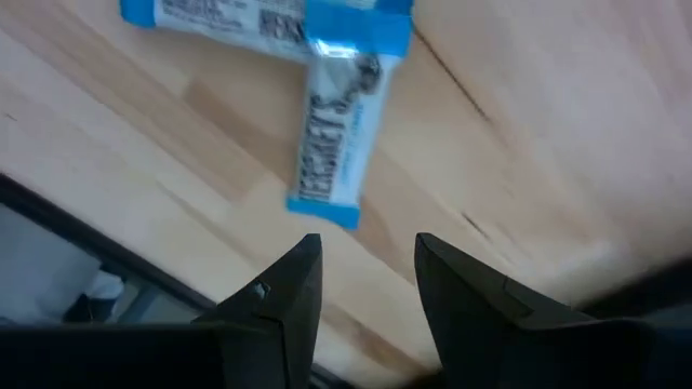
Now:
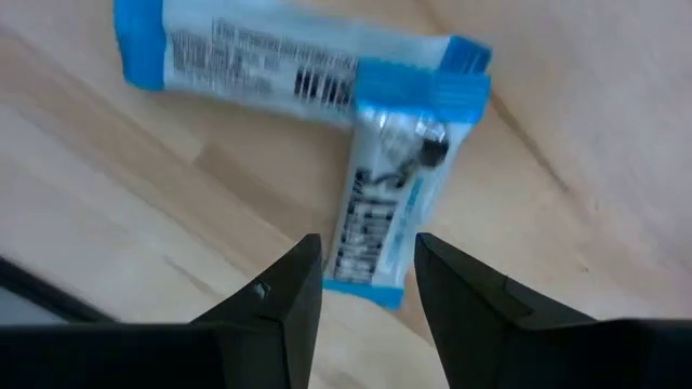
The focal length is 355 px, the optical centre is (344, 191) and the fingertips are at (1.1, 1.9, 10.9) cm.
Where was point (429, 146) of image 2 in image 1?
[366, 74]
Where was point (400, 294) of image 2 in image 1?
[357, 214]
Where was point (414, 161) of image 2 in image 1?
[355, 90]
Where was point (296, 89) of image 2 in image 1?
[260, 26]
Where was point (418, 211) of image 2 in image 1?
[362, 132]
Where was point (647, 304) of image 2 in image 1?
[567, 231]
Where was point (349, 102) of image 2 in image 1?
[302, 38]
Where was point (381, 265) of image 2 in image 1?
[336, 183]
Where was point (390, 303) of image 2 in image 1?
[349, 223]
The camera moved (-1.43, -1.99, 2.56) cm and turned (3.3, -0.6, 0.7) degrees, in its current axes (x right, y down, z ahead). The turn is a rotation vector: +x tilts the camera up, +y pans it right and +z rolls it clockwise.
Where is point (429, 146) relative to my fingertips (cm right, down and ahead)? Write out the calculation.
In image 1: (366, 74)
Lens distortion: small
Without the rotation = (366, 74) rotated by (-3.3, 0.6, -0.7) degrees = (368, 96)
Disparity in x = 368 - 429 = -61 px
Pixels from centre = 368 - 344 = 24 px
Depth = (focal length · move right - pixels from centre · move ahead) / disparity = (355 · (-1.43) - 24 · 2.56) / (-61) = (-507.65 - 61.44) / (-61) = -569.09 / (-61) = 9.3 cm
Right of the camera = (x - centre x) · depth / focal length = (429 - 344) · 9.3 / 355 = 2.2 cm
Down from the camera = (y - centre y) · depth / focal length = (146 - 191) · 9.3 / 355 = -1.2 cm
Offset = (right, down, depth) - fingertips = (2.2, -1.2, 9.3) - (1.1, 1.9, 10.9) = (1.1, -3.1, -1.6) cm
Between the fingers? no
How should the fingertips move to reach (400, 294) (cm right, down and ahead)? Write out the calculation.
In image 1: (357, 214)
Lens distortion: small
Without the rotation = (357, 214) rotated by (-3.3, 0.6, -0.7) degrees = (361, 234)
Disparity in y = 234 - 294 = -60 px
Pixels from centre = 234 - 191 = 43 px
Depth = (focal length · move down - pixels from centre · move ahead) / disparity = (355 · (-1.99) - 43 · 2.56) / (-60) = (-706.45 - 110.08) / (-60) = -816.53 / (-60) = 13.6 cm
Right of the camera = (x - centre x) · depth / focal length = (400 - 344) · 13.6 / 355 = 2.1 cm
Down from the camera = (y - centre y) · depth / focal length = (294 - 191) · 13.6 / 355 = 3.9 cm
Offset = (right, down, depth) - fingertips = (2.1, 3.9, 13.6) - (1.1, 1.9, 10.9) = (1.0, 2.0, 2.7) cm
Between the fingers? no
